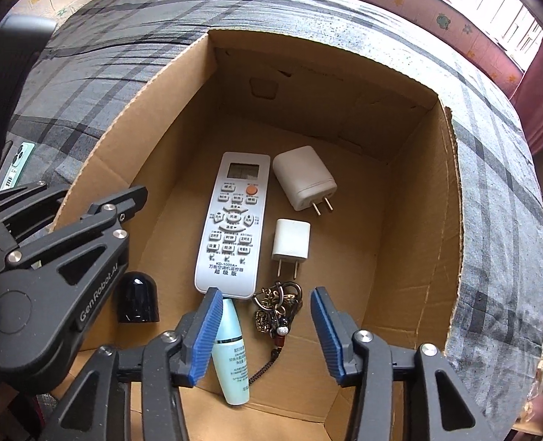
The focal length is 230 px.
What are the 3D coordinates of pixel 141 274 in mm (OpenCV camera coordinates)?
(-105, 42, 160)

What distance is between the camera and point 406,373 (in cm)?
5.8

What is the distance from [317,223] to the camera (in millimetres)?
205

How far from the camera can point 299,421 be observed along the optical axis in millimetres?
140

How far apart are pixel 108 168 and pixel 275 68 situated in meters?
0.164

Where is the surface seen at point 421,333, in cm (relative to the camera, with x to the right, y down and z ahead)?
(8.4, 6.1, 9.5)

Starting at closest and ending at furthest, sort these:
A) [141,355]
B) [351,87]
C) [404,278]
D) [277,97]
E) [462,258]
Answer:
[141,355]
[462,258]
[404,278]
[351,87]
[277,97]

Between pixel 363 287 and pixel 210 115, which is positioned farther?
pixel 210 115

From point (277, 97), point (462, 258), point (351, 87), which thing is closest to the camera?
point (462, 258)

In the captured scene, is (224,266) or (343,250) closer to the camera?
(224,266)

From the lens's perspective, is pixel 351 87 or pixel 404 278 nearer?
pixel 404 278

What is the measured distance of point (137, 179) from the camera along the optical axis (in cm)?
14.7

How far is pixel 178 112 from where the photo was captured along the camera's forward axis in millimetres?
157

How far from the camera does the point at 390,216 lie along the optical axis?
197mm

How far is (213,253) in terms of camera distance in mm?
169

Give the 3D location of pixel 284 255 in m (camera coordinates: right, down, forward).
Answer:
(0.009, 0.026, 0.170)

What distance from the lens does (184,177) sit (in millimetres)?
215

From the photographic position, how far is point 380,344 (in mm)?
66

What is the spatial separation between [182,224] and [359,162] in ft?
0.629

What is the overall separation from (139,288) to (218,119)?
0.640 ft

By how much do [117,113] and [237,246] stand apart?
27.6 cm

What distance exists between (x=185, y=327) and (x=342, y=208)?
176 millimetres

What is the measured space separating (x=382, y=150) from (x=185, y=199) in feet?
0.695
